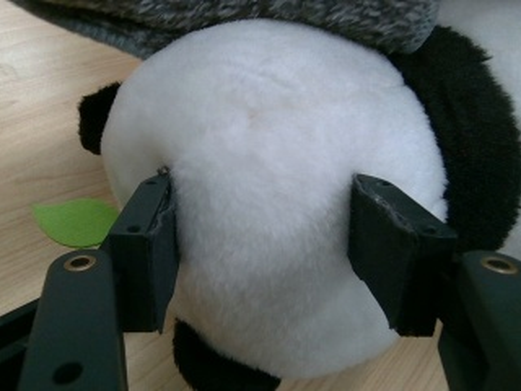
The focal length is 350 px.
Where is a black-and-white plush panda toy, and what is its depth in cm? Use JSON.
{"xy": [267, 108], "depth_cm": 8.8}
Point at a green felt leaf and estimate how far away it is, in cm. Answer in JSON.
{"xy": [75, 222], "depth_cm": 17.7}
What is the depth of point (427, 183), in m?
0.097
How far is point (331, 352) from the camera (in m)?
0.091
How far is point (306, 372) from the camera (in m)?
0.093
